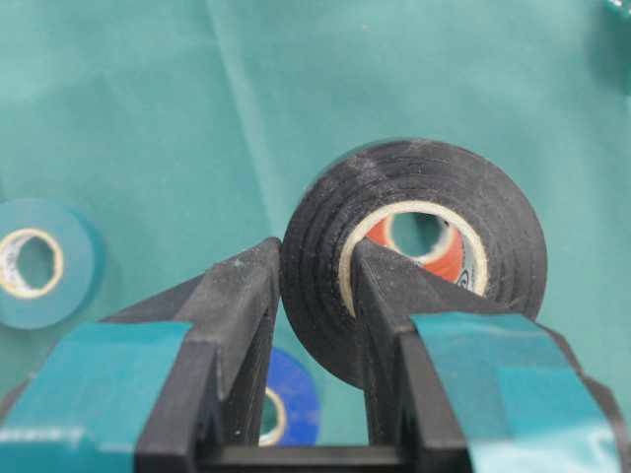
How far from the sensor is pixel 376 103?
1.175ft

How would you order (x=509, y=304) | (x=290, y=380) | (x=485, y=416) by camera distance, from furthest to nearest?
(x=290, y=380) > (x=509, y=304) > (x=485, y=416)

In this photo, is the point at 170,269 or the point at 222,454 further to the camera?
the point at 170,269

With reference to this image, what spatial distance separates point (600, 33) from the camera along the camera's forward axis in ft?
1.175

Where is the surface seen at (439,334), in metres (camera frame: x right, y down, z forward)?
(0.019, 0.015, 0.089)

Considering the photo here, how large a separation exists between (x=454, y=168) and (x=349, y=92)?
22.7 cm

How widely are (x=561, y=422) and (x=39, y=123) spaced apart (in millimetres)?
352

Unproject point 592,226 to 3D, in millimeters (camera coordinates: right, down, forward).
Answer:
(161, -3, 354)

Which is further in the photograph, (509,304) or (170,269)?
(170,269)

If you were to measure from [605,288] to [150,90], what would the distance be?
11.10 inches

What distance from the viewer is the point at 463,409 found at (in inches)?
2.91

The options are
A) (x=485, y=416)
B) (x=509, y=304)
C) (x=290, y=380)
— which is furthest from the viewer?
(x=290, y=380)

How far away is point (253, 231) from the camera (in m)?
0.356

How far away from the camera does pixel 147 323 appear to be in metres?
0.094

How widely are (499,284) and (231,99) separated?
0.249 m

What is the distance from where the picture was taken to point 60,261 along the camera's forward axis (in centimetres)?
33.8

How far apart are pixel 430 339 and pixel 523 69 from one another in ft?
1.014

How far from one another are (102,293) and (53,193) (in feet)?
0.208

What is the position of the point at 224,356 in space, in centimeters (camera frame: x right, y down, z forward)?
(-1.2, 1.7, 8.8)

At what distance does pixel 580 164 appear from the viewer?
1.166 feet

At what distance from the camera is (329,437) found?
1.153 ft

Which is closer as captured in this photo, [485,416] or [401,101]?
[485,416]

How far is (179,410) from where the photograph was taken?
0.074 metres
